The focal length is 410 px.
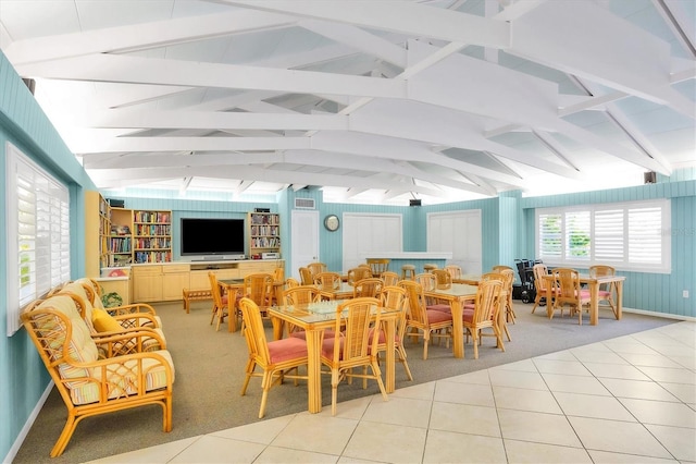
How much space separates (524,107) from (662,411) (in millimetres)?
3321

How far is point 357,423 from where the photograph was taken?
3092mm

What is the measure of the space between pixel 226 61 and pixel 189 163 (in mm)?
2747

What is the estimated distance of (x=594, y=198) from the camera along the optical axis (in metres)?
8.17

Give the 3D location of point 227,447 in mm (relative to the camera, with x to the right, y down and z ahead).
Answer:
(-814, 1455, 2752)

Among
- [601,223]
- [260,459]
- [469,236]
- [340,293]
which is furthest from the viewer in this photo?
[469,236]

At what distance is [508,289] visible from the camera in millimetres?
5695

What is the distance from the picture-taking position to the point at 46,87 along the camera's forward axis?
3.98 metres

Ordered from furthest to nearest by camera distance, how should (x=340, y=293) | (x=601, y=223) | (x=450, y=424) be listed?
(x=601, y=223)
(x=340, y=293)
(x=450, y=424)

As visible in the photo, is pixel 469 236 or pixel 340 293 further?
pixel 469 236

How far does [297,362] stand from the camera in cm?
336

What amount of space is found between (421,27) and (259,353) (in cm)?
276

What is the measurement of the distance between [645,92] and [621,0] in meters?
0.90

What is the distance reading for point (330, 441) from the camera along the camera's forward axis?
282cm

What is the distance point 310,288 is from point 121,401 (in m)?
2.17

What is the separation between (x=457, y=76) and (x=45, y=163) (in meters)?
4.23

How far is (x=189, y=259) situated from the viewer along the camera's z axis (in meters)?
9.73

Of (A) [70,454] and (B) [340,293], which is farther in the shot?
(B) [340,293]

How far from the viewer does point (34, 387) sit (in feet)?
10.7

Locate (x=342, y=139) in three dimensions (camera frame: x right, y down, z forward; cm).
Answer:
(-9, -140, 617)

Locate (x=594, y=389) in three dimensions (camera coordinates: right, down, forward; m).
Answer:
(2.28, 1.46, 3.76)

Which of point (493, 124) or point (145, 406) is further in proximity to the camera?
point (493, 124)

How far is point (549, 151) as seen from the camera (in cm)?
770
